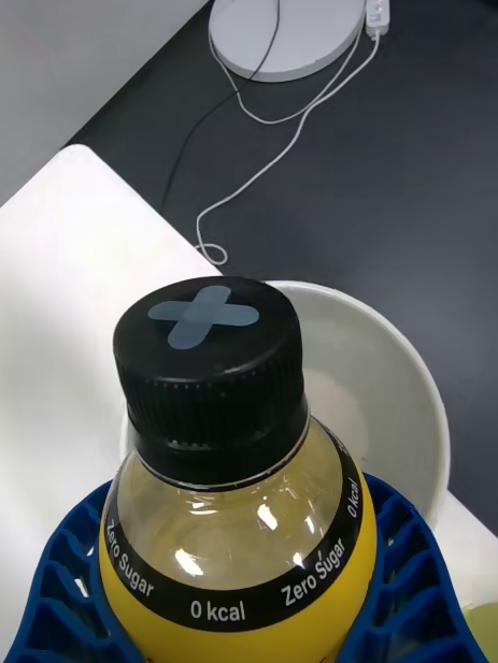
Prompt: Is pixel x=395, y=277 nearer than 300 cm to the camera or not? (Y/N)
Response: Y

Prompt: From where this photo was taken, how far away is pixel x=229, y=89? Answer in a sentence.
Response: The camera is separated from pixel x=229, y=89 by 159 cm.

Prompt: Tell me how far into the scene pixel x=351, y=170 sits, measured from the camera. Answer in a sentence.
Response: Seen from the camera, pixel x=351, y=170 lies at a depth of 140 cm.

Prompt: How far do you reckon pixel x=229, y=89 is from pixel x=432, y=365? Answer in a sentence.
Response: From pixel x=229, y=89 to pixel x=432, y=365 it is 124 cm.

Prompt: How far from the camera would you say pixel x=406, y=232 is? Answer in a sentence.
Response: The camera is separated from pixel x=406, y=232 by 130 cm.

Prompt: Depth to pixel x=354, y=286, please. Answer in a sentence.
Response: The estimated depth of pixel x=354, y=286 from the camera is 129 cm.

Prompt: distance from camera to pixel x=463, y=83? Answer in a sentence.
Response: From the lens, pixel x=463, y=83 is about 140 cm away.

